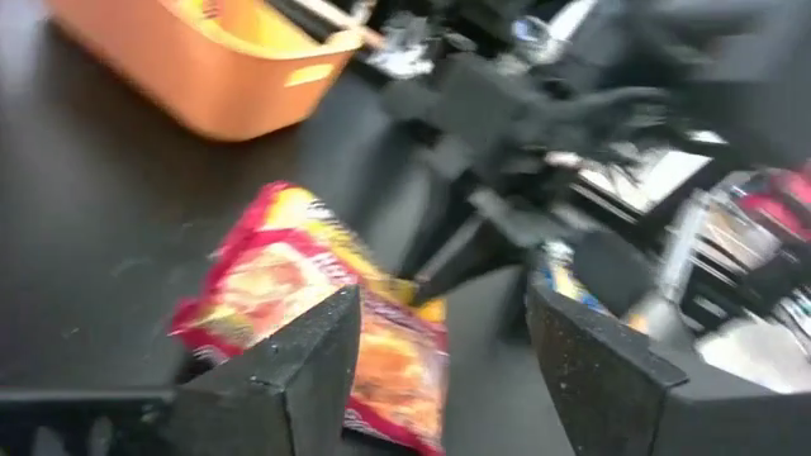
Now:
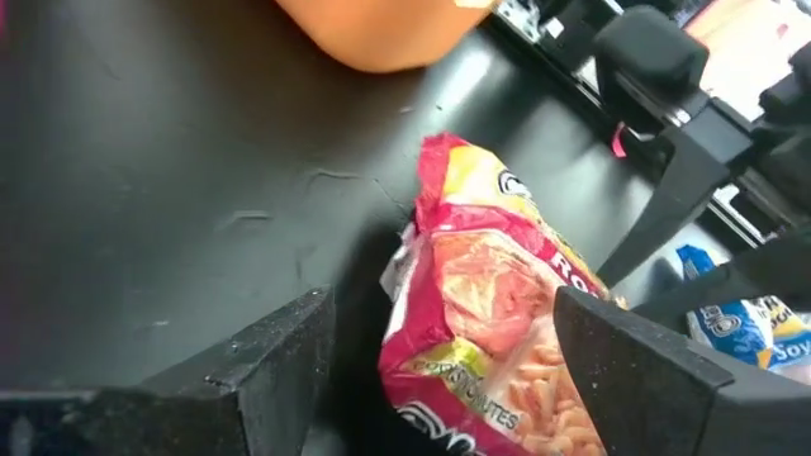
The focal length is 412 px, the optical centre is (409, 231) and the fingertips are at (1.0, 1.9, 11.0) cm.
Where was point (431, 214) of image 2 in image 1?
[245, 239]
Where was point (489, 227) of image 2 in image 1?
[278, 241]
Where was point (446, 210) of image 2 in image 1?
[255, 235]
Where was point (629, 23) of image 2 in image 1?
[394, 92]
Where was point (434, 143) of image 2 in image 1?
[264, 191]
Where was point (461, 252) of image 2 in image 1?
[252, 259]
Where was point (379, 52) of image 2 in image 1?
[241, 128]
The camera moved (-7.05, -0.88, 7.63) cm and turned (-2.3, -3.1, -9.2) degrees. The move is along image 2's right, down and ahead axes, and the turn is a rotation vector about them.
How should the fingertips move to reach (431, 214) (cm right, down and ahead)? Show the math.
Match in image 1: (245, 239)
Lens distortion: small
Corrected for the turn = (245, 239) rotated by (2.3, 3.1, 9.2) degrees = (272, 198)
Parallax in x = 272 - 431 = -159 px
Pixels from centre = 272 - 409 = -137 px
Depth = (focal length × move right - pixels from centre × move ahead) / parallax = (412 × (-7.05) - (-137) × 7.63) / (-159) = (-2904.6 - (-1045.31)) / (-159) = -1859.29 / (-159) = 11.7 cm
Right of the camera = (x - centre x) × depth / focal length = (431 - 409) × 11.7 / 412 = 0.6 cm
Down from the camera = (y - centre y) × depth / focal length = (214 - 231) × 11.7 / 412 = -0.5 cm
Offset = (right, down, depth) - fingertips = (0.6, -0.5, 11.7) - (1.0, 1.9, 11.0) = (-0.4, -2.4, 0.7) cm
Would the fingertips close on that exact spot? no
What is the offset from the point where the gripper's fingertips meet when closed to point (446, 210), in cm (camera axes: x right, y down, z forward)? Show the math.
Match in image 1: (255, 235)
Lens distortion: small
Corrected for the turn = (255, 235) rotated by (2.3, 3.1, 9.2) degrees = (282, 196)
Parallax in x = 282 - 446 = -164 px
Pixels from centre = 282 - 409 = -127 px
Depth = (focal length × move right - pixels from centre × move ahead) / parallax = (412 × (-7.05) - (-127) × 7.63) / (-164) = (-2904.6 - (-969.01)) / (-164) = -1935.59 / (-164) = 11.8 cm
Right of the camera = (x - centre x) × depth / focal length = (446 - 409) × 11.8 / 412 = 1.1 cm
Down from the camera = (y - centre y) × depth / focal length = (210 - 231) × 11.8 / 412 = -0.6 cm
Offset = (right, down, depth) - fingertips = (1.1, -0.6, 11.8) - (1.0, 1.9, 11.0) = (0.1, -2.5, 0.8) cm
Would the fingertips close on that exact spot? no
